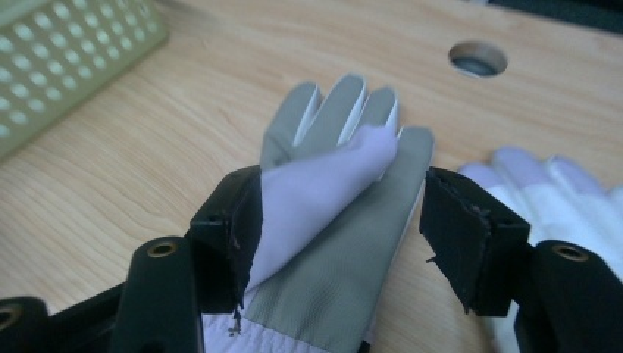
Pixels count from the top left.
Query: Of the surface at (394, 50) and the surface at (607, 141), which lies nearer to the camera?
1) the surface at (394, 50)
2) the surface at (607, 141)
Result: 2
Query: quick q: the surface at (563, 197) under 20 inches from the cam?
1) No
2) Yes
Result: 2
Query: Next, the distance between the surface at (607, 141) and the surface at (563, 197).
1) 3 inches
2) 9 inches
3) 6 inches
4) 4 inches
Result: 4
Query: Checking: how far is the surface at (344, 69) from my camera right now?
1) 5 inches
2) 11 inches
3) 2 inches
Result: 2
